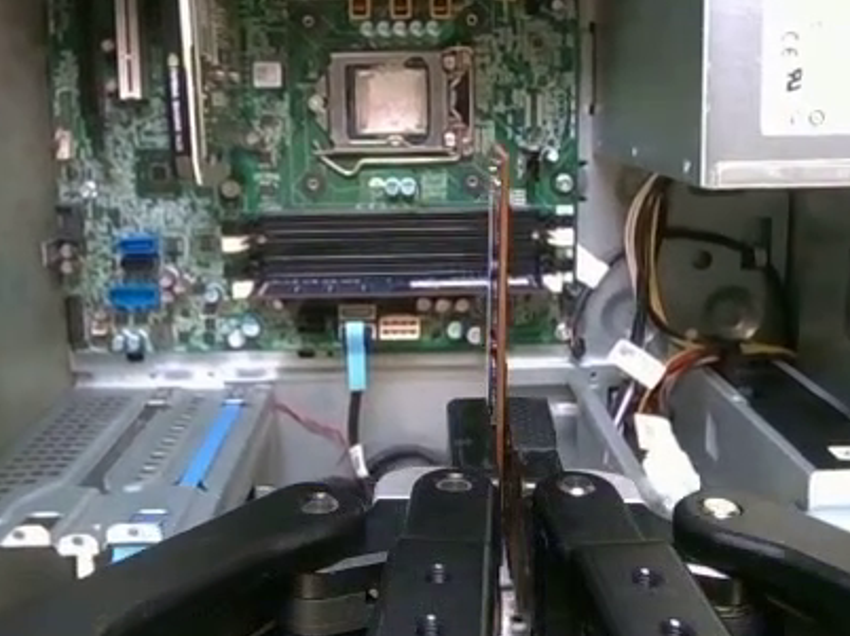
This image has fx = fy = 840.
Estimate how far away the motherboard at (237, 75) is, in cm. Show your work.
Real size ≈ 24.4 cm
Edge pixels: (52, 79), (579, 69)
Size in pixels = sqrt((579 - 52)^2 + (79 - 69)^2) = 527 px
Distance from the camera = focal length * real size / size in pixels = 840 * 24.4 / 527 = 38.9 cm
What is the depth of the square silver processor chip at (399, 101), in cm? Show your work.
Real size ≈ 3.5 cm
Edge pixels: (352, 101), (428, 101)
Size in pixels = 428 - 352 = 76 px
Distance from the camera = focal length * real size / size in pixels = 840 * 3.5 / 76 = 38.7 cm
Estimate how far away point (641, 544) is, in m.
0.102
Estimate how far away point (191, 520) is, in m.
0.281
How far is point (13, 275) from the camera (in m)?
0.352
